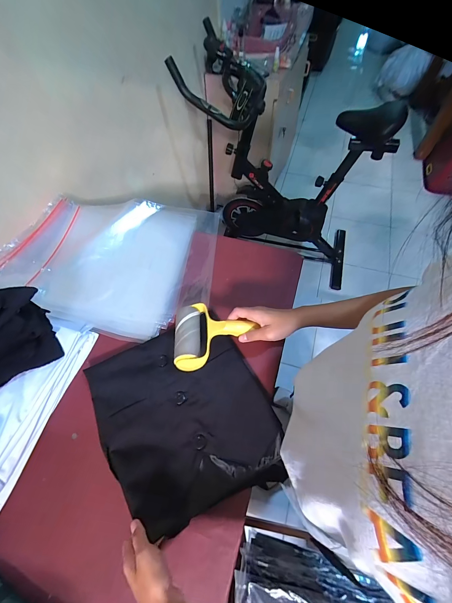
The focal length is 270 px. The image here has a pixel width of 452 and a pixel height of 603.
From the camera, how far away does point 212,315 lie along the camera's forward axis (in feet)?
1.838

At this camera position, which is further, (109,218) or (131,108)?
(131,108)

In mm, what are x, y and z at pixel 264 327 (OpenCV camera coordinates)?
(64, 42, 441)

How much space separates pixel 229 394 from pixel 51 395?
1.024 feet

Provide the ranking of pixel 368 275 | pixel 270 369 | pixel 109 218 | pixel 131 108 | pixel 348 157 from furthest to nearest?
pixel 368 275 > pixel 348 157 > pixel 131 108 > pixel 109 218 > pixel 270 369

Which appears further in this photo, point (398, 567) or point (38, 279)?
point (38, 279)

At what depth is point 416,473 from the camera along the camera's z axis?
16.4 cm

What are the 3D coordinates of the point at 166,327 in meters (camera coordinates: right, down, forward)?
(-0.122, 0.052, 0.547)

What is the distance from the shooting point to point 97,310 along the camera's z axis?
0.558m

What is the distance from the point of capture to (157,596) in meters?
0.280

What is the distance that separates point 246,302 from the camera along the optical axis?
0.576 meters

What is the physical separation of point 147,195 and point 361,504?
1334 mm

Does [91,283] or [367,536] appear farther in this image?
[91,283]

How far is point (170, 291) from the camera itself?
589 mm

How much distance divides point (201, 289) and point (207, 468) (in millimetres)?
333

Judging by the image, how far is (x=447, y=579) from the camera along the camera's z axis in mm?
138

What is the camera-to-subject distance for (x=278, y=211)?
1.486 metres

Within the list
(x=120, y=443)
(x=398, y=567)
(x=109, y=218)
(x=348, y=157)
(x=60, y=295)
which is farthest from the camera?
(x=348, y=157)

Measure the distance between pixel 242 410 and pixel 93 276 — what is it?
17.00 inches

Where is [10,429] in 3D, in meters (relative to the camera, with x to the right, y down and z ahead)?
(-0.335, 0.199, 0.417)

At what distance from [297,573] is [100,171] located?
1.277m

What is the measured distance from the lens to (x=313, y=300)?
5.089 ft

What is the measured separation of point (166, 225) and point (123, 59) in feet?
2.148
